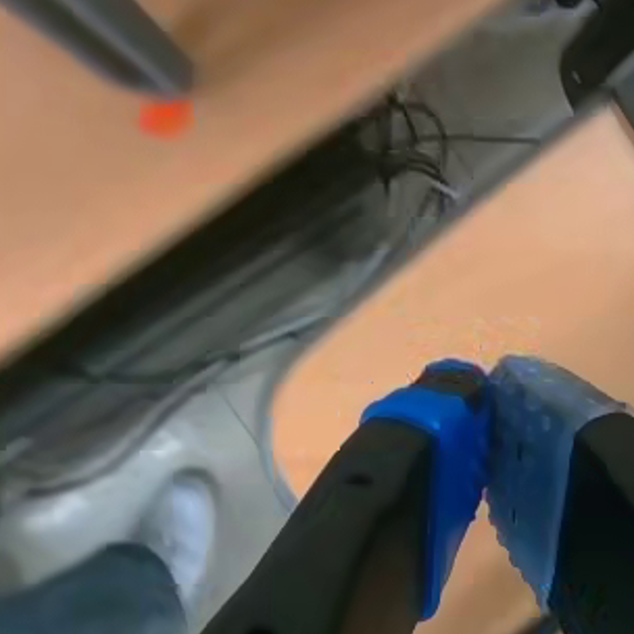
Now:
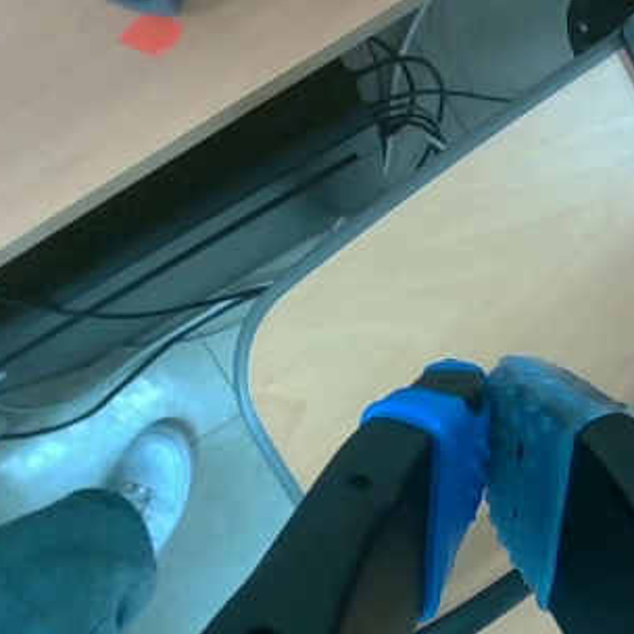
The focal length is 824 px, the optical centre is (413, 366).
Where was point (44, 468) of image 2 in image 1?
[72, 524]
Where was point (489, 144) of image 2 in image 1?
[491, 202]
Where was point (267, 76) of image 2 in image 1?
[275, 148]
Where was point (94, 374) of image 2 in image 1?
[116, 428]
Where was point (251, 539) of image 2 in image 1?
hidden
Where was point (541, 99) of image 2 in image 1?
[539, 155]
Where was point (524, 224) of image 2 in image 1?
[530, 276]
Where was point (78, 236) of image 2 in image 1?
[98, 304]
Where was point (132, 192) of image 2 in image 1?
[148, 259]
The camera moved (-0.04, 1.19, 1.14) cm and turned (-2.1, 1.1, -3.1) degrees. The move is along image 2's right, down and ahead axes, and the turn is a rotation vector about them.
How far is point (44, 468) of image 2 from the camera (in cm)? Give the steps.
Same point in image 1: (72, 524)
Lens distortion: small
Corrected for the turn = (72, 524) rotated by (2.1, -1.1, 3.1) degrees = (48, 475)
Shift in y = 475 - 468 = 7 px, too small to triangulate
Depth by eye: about 115.5 cm
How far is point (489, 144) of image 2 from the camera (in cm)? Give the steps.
Same point in image 1: (491, 202)
Lens distortion: small
Corrected for the turn = (491, 202) rotated by (2.1, -1.1, 3.1) degrees = (485, 175)
Shift in y = 175 - 144 = 31 px
Pixels from centre = 175 - 366 = -191 px
Depth = (focal length * move down - pixels from centre * move ahead) / shift = (824 * 1.19 - (-191) * 1.14) / 31 = (980.56 - (-217.74)) / 31 = 1198.3 / 31 = 38.7 cm
